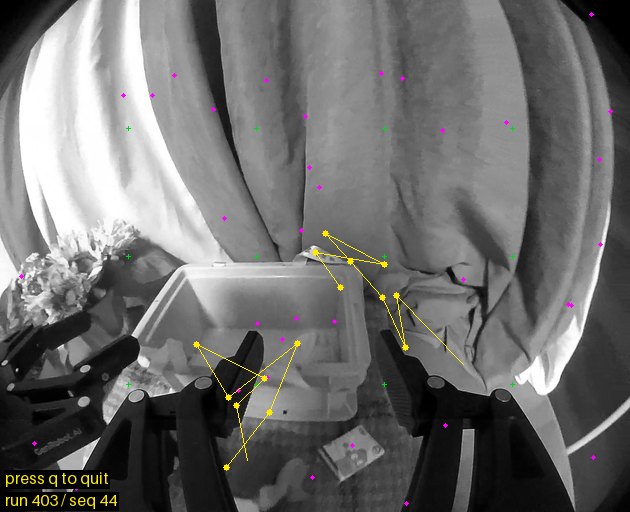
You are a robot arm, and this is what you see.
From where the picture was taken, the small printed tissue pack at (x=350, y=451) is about 23 centimetres away.
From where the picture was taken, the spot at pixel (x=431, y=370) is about 36 centimetres away.
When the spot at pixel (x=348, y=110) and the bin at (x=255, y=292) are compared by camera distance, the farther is the bin at (x=255, y=292).
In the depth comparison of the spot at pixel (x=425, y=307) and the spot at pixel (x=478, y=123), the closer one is the spot at pixel (x=478, y=123).
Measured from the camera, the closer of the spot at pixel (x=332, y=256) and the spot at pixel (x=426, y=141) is the spot at pixel (x=426, y=141).
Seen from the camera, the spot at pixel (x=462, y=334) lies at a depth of 38 centimetres.
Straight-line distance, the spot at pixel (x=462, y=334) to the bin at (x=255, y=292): 38 centimetres.
